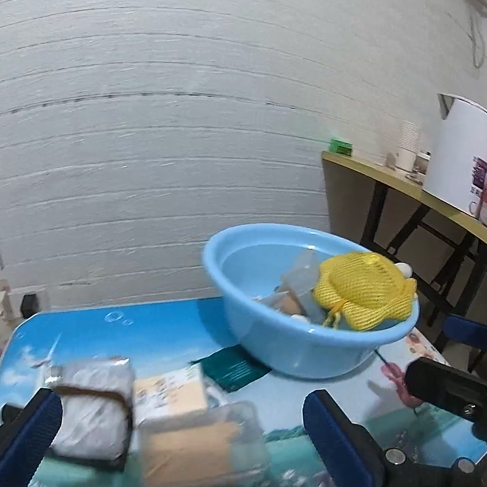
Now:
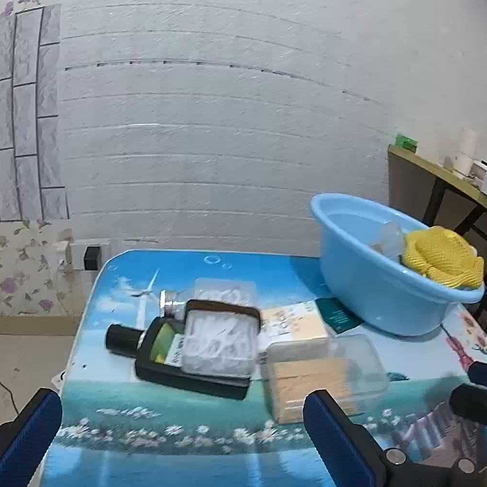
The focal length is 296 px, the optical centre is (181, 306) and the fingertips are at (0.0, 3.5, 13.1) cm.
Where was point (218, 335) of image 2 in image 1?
[82, 419]
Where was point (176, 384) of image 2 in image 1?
[60, 459]
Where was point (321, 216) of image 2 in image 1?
[210, 268]
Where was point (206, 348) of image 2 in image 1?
[71, 433]
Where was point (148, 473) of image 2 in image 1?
out of view
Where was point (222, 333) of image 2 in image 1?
[86, 417]
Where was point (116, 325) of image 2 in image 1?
[9, 406]
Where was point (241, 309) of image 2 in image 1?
[102, 393]
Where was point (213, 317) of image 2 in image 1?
[79, 401]
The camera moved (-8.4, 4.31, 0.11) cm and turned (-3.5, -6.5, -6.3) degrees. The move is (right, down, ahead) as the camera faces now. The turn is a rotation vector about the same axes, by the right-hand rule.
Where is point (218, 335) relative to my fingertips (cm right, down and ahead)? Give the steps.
Same point in image 1: (82, 419)
Lens distortion: too large to triangulate
Depth by eye: about 20.3 cm
Right of the camera = (x - centre x) * depth / focal length = (218 - 181) * 20.3 / 296 = 2.5 cm
Down from the camera = (y - centre y) * depth / focal length = (335 - 306) * 20.3 / 296 = 2.0 cm
Offset = (right, down, depth) - fingertips = (2.5, 2.0, 20.3) - (0.0, 3.5, 13.1) = (2.5, -1.5, 7.2) cm
Between the fingers? no
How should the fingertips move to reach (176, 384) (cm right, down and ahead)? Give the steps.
Same point in image 1: (60, 459)
Lens distortion: too large to triangulate
Depth by eye: about 21.9 cm
Right of the camera = (x - centre x) * depth / focal length = (176 - 181) * 21.9 / 296 = -0.4 cm
Down from the camera = (y - centre y) * depth / focal length = (384 - 306) * 21.9 / 296 = 5.8 cm
Offset = (right, down, depth) - fingertips = (-0.4, 5.8, 21.9) - (0.0, 3.5, 13.1) = (-0.4, 2.3, 8.8) cm
Between the fingers? no
